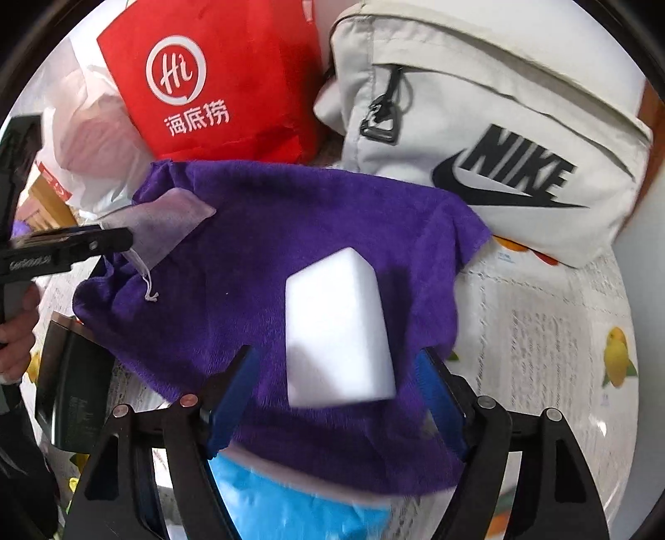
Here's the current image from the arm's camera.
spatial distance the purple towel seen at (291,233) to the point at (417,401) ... 0.162 m
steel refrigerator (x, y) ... can't see any steel refrigerator
